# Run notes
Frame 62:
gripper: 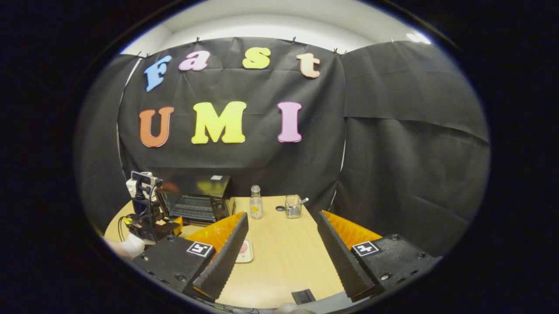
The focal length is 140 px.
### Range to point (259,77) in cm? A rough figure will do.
77 centimetres.

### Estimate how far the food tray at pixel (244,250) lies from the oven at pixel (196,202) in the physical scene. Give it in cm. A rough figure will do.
38 centimetres.

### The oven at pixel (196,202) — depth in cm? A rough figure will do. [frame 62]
60 centimetres.

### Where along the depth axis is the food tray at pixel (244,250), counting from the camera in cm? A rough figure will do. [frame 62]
39 centimetres.

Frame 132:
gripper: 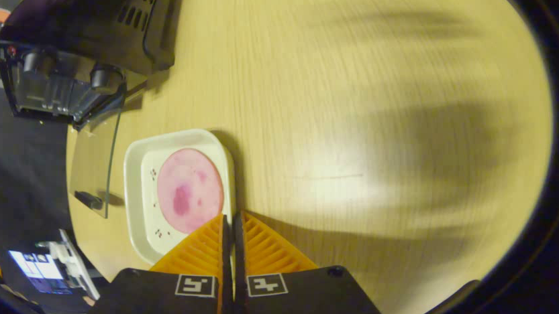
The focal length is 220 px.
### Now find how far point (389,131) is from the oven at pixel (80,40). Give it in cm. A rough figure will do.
24 centimetres.

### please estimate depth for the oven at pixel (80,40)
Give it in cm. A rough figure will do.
9 centimetres.

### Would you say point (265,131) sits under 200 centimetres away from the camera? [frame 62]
Yes.

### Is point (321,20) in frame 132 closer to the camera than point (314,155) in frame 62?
Yes.

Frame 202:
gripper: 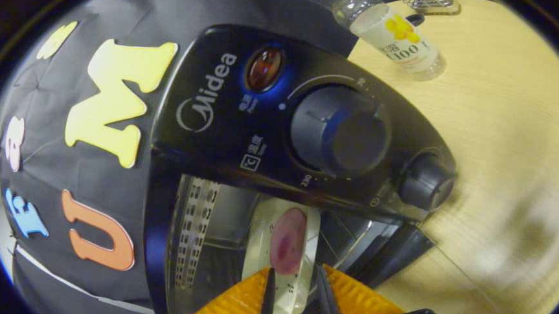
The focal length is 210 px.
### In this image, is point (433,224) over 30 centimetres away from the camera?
No.

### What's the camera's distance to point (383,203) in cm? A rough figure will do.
10 centimetres.

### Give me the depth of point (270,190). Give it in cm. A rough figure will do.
8 centimetres.

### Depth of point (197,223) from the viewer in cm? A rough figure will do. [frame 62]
49 centimetres.

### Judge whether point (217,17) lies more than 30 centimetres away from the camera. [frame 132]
No.

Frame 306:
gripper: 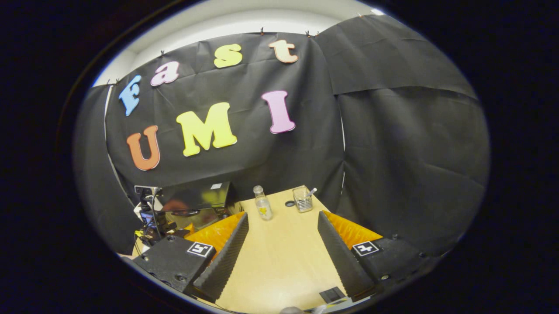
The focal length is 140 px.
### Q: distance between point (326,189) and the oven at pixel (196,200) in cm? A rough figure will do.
92 centimetres.

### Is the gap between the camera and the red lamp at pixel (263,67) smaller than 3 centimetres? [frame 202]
No.

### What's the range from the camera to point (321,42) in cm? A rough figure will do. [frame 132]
12 centimetres.

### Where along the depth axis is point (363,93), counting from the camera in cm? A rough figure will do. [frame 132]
11 centimetres.

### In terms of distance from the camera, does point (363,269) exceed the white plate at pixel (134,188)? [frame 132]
No.

